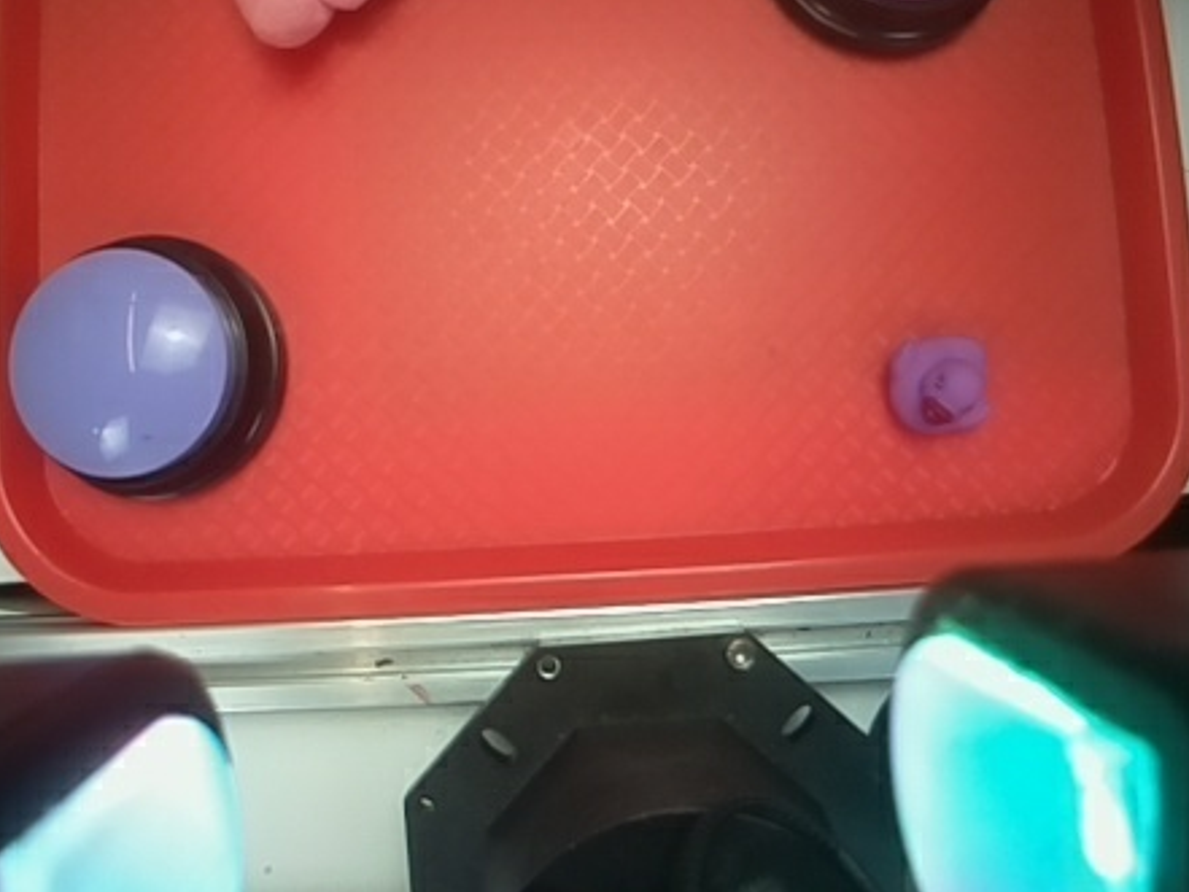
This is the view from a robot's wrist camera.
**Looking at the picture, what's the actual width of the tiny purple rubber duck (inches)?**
1.2 inches

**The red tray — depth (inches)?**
11.7 inches

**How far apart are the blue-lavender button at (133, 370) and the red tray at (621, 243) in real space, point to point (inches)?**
6.2 inches

